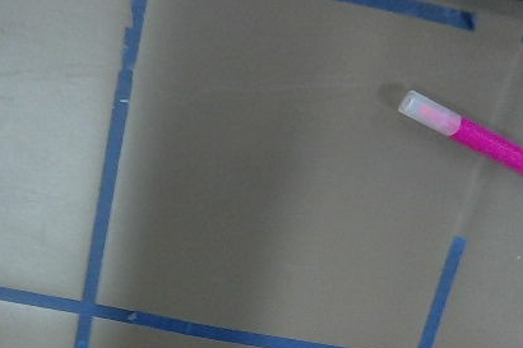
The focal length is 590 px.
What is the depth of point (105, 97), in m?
0.383
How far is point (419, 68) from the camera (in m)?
0.381
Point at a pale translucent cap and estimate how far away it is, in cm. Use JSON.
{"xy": [434, 116], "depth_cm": 38.2}
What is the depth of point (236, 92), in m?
0.383
